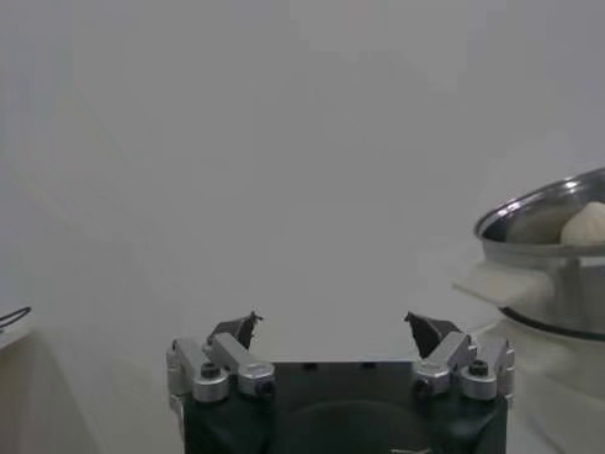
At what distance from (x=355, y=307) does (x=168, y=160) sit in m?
0.384

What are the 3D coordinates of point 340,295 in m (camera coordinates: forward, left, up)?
(0.675, -0.064, -0.114)

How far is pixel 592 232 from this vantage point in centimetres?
41.5

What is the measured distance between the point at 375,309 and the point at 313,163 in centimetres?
26.2

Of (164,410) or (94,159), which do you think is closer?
(94,159)

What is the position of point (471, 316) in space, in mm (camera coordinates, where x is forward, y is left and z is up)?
(688, -290, -153)

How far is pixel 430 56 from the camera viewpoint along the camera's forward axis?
2.087ft

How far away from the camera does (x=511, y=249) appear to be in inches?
13.05

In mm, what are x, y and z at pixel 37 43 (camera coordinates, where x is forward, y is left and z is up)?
(618, 398, 275)

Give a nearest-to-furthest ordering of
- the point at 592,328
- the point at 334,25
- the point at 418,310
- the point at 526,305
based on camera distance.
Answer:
the point at 592,328 < the point at 526,305 < the point at 334,25 < the point at 418,310

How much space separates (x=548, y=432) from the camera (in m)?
0.369

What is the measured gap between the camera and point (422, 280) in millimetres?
677

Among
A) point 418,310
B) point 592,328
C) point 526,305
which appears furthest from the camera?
point 418,310

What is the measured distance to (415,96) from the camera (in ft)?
2.107

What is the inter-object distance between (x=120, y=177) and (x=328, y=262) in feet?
1.170

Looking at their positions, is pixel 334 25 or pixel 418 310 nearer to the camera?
pixel 334 25

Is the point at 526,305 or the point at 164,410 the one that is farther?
the point at 164,410

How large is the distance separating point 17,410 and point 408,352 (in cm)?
67.5

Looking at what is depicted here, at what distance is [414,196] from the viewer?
0.660 m

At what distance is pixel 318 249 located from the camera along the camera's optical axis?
26.17 inches

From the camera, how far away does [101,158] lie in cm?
63.8

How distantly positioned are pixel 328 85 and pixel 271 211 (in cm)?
21.5

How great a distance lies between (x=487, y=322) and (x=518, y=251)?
1.373 feet
